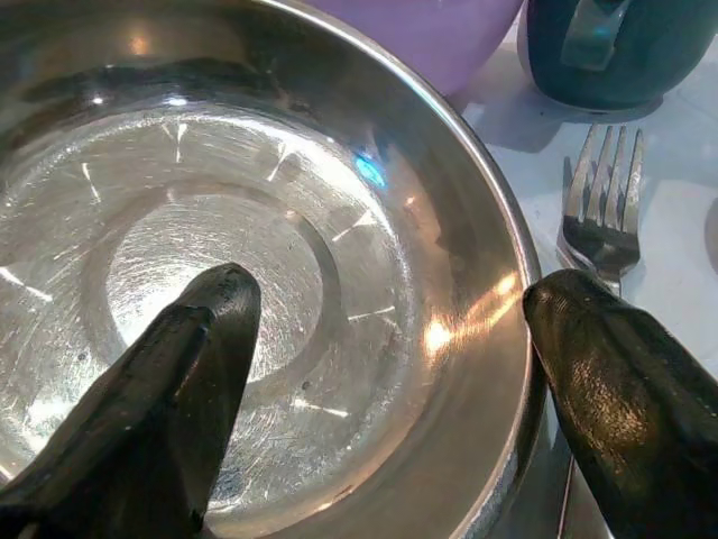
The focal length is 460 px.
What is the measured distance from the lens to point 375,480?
0.106 meters

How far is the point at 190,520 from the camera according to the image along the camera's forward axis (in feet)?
0.225

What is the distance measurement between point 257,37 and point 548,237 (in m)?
0.105

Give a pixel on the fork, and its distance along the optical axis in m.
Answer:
(600,208), 0.146 m

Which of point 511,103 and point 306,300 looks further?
point 511,103

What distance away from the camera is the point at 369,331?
5.15 inches

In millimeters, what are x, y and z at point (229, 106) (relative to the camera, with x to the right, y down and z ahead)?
(-42, -51, 147)

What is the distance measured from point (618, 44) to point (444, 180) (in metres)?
0.091

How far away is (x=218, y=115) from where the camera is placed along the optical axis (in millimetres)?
149

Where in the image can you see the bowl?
(337, 202)

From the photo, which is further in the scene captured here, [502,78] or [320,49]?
[502,78]

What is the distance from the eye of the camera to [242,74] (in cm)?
13.7

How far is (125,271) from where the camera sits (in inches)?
5.01

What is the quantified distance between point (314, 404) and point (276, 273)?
0.040m

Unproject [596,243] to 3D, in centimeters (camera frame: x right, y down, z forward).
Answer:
(7.1, -0.6, 13.7)

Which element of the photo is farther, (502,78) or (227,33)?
(502,78)

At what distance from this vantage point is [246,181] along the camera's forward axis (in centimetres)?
14.5

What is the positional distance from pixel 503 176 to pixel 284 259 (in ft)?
0.218

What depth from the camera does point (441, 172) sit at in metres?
0.128
